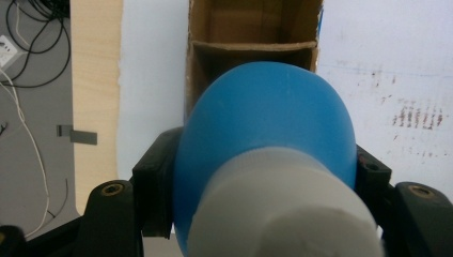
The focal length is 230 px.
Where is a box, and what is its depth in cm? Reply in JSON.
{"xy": [244, 31], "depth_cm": 32.5}
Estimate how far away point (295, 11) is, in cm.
25.1
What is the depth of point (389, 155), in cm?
35.9
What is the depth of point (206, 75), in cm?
27.2
